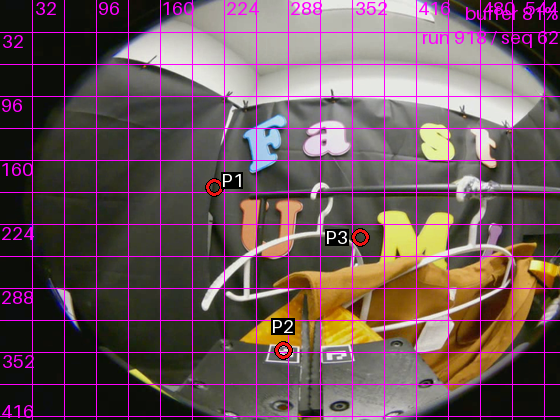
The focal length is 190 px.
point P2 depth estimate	6 cm
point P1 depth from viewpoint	91 cm
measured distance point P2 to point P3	68 cm
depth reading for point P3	67 cm
